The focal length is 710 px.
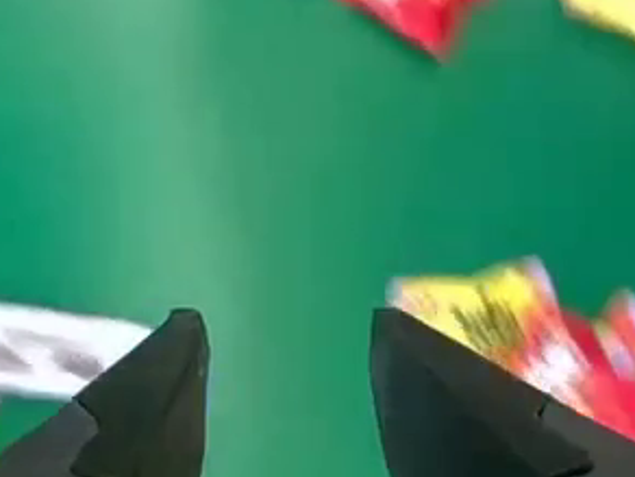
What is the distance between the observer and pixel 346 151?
13.03 inches

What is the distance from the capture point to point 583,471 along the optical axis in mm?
63

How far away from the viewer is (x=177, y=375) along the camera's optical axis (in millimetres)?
80

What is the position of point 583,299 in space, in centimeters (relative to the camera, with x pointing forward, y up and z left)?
(33.0, -2.7, -11.7)

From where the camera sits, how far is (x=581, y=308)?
12.89 inches

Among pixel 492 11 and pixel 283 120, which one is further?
pixel 492 11

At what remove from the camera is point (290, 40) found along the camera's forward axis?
0.35 metres

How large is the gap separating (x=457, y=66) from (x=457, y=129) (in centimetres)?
3.9

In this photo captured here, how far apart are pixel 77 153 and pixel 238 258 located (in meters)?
0.08

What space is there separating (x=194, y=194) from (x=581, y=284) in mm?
178

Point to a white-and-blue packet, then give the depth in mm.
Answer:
(33,347), 251 mm

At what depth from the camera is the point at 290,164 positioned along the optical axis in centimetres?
32.1

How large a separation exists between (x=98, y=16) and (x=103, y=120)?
6.0 centimetres

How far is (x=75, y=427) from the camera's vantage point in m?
0.07

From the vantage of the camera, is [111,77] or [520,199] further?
[520,199]

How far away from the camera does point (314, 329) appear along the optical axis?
29.1cm

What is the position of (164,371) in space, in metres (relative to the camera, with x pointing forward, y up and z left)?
(0.080, -0.015, 0.018)

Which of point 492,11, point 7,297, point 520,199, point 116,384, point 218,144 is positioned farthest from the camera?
point 492,11
